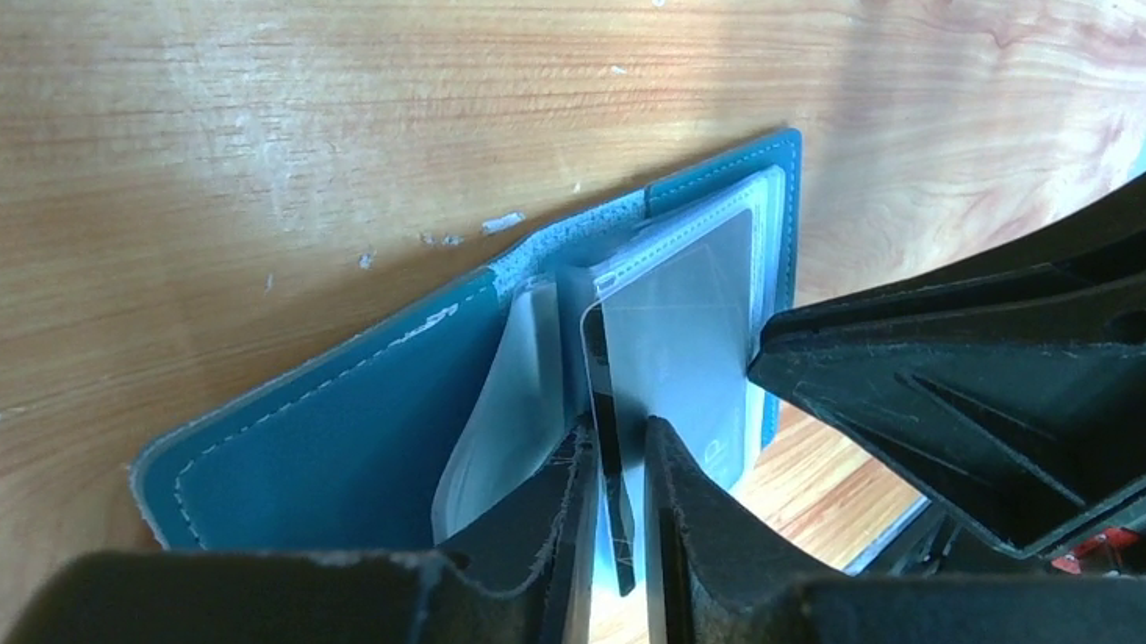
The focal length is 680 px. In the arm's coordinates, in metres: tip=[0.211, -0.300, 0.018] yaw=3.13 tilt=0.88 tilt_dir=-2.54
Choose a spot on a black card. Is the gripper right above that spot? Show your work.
Black card: at (604, 388)
Where the gripper would land: (620, 429)
Error right in the image: about -0.006 m
Error up in the image: about 0.013 m
Image right, in the arm's axes = (cos(yaw), sin(yaw)) = (cos(3.13), sin(3.13)) = (-1.000, 0.012)
Image up, in the arm's axes = (-sin(yaw), cos(yaw)) = (-0.012, -1.000)
Move = error right * image right + error up * image up = -0.006 * (-1.000, 0.012) + 0.013 * (-0.012, -1.000) = (0.006, -0.013) m
Goal = tip + move = (0.211, -0.300) + (0.006, -0.013) = (0.217, -0.313) m
Length of the move = sqrt(0.006^2 + (-0.013)^2) = 0.014 m
Lined up (within 0.02 m)? 0.014 < 0.02, so yes
